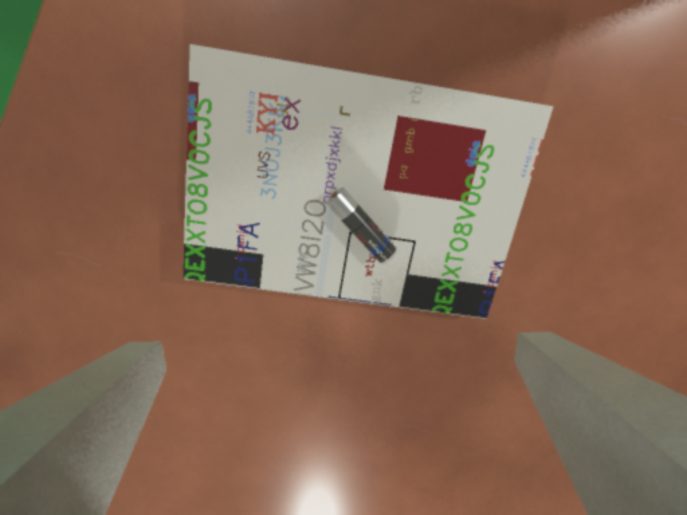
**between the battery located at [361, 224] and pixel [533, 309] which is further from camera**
pixel [533, 309]

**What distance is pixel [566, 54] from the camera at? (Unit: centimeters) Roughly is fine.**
26 centimeters

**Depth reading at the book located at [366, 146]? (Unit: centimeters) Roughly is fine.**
26 centimeters

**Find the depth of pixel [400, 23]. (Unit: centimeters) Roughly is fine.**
25 centimeters

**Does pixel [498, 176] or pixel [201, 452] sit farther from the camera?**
pixel [201, 452]

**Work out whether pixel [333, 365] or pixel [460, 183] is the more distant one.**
pixel [333, 365]

